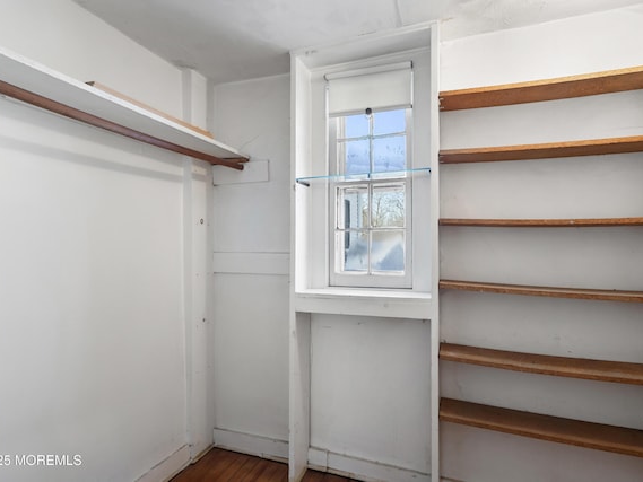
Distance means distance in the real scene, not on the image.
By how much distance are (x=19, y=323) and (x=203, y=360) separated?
112 centimetres

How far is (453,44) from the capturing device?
188 centimetres

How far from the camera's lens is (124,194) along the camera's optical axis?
1.87 m

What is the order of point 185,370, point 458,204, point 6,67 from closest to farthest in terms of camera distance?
1. point 6,67
2. point 458,204
3. point 185,370

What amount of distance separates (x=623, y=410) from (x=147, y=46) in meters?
3.11

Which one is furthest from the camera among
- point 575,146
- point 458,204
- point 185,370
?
point 185,370

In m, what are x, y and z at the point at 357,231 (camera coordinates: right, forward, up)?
(0.23, 2.12, 0.06)

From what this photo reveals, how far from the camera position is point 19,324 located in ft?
4.70

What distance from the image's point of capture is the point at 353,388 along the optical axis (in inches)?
82.6

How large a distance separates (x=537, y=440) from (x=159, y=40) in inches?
115

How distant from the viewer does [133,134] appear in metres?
1.74

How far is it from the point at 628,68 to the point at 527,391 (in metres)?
1.57

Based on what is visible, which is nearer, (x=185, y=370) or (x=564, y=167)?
(x=564, y=167)

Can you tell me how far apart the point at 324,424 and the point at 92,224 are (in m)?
1.74

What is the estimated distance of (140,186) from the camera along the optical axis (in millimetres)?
1957

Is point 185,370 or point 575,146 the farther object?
point 185,370

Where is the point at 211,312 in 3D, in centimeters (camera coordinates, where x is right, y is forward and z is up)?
(-76, 242, -50)

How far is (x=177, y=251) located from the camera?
2.23 meters

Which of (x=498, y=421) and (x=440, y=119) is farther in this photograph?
(x=440, y=119)

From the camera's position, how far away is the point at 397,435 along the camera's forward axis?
1992 mm

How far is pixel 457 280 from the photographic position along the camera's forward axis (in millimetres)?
1848

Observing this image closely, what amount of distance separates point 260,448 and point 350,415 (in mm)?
674

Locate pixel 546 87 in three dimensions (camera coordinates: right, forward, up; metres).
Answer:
(1.03, 1.55, 0.71)
